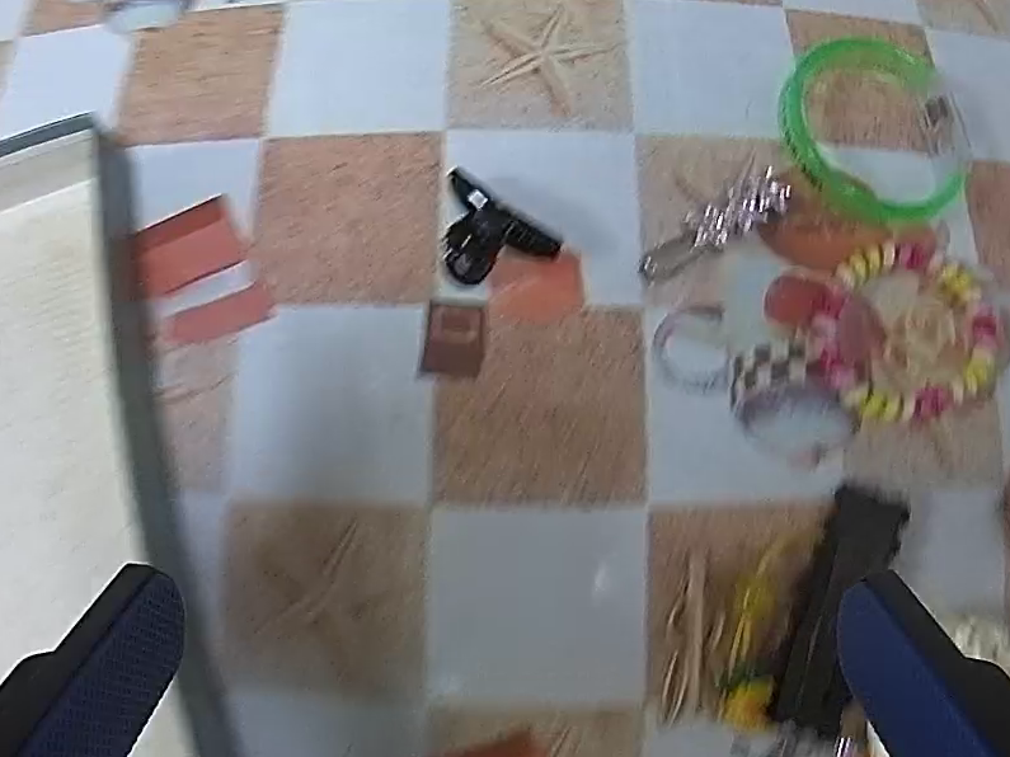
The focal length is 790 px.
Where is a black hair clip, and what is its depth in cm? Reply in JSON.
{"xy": [494, 227], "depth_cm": 25.5}
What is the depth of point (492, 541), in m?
0.235
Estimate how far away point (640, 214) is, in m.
0.261
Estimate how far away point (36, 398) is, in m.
0.242
